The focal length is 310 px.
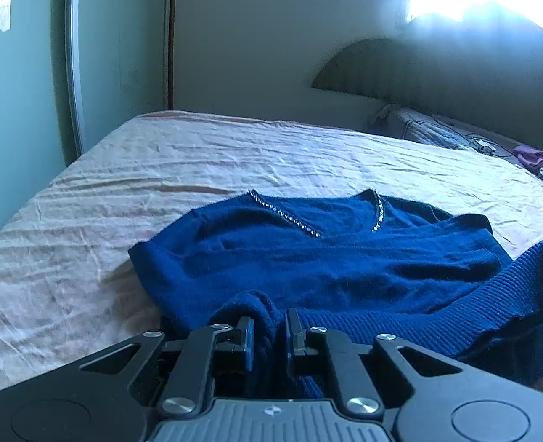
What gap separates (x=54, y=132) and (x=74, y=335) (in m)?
0.816

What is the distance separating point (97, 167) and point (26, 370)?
387 millimetres

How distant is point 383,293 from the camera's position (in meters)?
0.286

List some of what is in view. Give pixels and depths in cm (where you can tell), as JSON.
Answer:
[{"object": "blue sweater", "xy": [318, 262], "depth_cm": 31.7}, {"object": "quilted pillow", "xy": [423, 127], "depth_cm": 109.3}, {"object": "bed", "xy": [107, 220], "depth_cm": 36.0}, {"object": "dark headboard", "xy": [465, 76], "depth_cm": 132.4}, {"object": "small purple cloth", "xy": [536, 161]}]

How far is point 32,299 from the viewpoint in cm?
23.8

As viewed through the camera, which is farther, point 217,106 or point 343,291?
point 217,106

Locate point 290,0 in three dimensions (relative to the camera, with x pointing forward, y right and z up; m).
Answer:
(1.258, 0.091, 1.081)

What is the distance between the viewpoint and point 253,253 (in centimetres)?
31.3

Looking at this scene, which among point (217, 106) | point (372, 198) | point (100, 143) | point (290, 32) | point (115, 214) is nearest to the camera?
point (115, 214)

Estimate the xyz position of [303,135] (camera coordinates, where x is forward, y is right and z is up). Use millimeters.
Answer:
(708, 73, 200)

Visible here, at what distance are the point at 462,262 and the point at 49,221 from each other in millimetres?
532

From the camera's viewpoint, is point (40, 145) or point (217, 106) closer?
point (40, 145)

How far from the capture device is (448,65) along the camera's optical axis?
1312 mm

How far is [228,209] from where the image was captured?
1.236 feet

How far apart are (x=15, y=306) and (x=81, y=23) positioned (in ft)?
2.994

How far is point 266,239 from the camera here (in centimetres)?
34.6

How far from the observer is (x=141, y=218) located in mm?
370

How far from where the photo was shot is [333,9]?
1.263 metres
